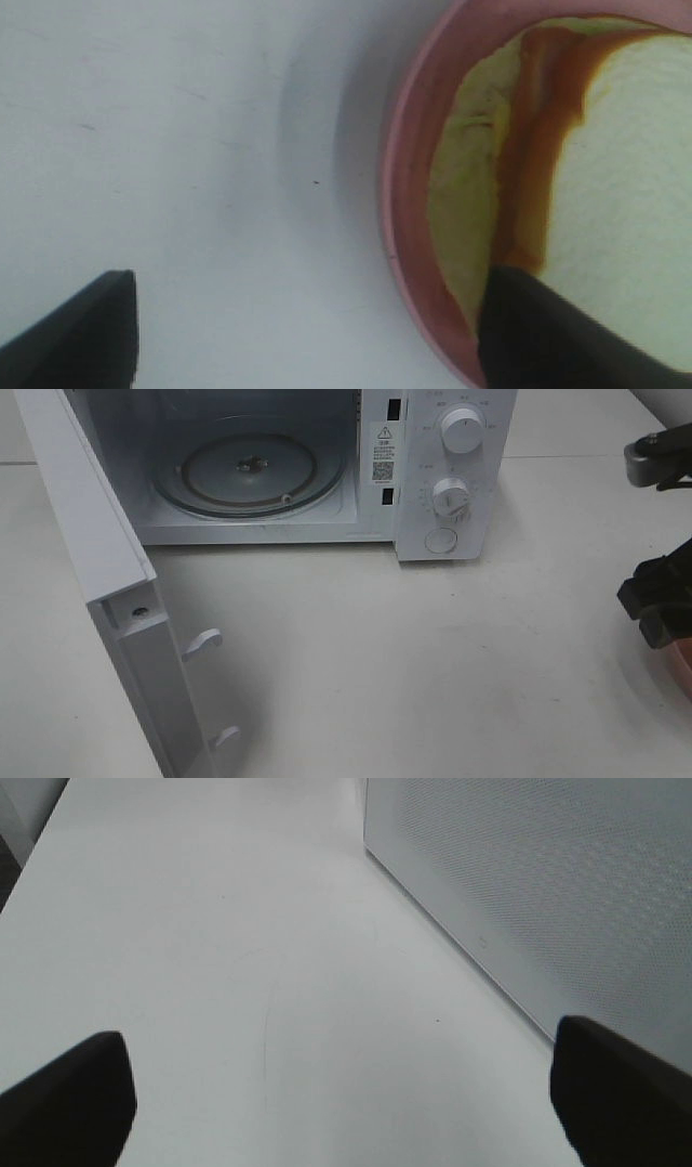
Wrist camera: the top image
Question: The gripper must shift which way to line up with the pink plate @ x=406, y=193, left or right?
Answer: right

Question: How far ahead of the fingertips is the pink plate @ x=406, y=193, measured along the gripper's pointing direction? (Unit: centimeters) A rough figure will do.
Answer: 13 cm

